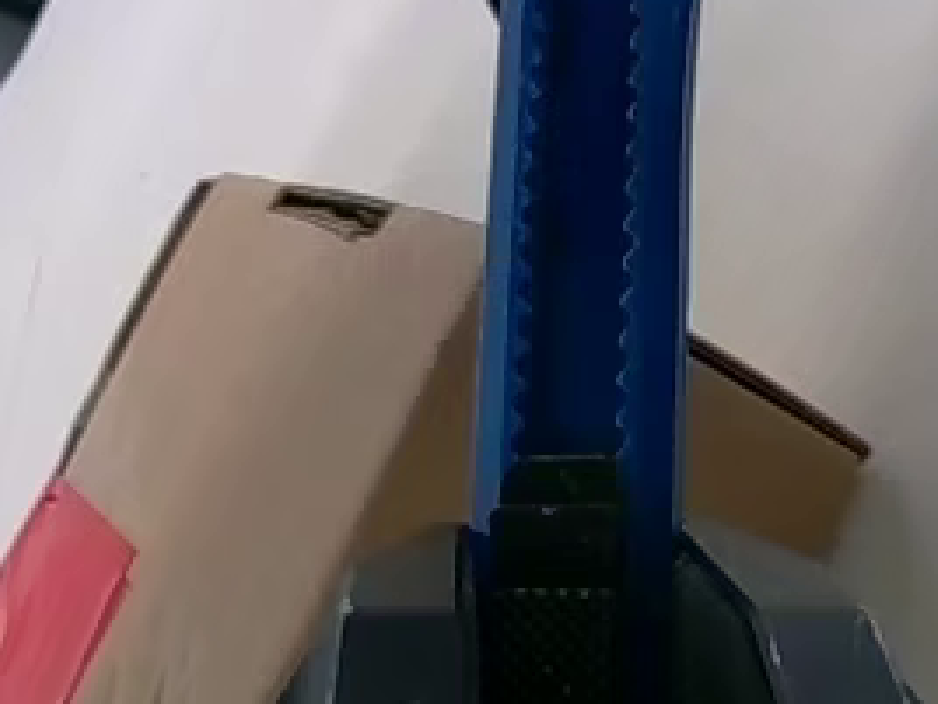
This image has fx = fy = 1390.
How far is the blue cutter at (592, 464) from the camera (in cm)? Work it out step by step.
Physical span ≈ 1.4 cm
Edge pixels: (478, 459), (677, 469)
Apparent span = √((677 - 478)² + (469 - 459)²) = 199 px
Depth = focal length × physical span / apparent span = 1390 × 1.4 / 199 = 9.8 cm
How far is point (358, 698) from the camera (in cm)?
7.2
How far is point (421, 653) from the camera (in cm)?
7.5
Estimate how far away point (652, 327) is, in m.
0.09
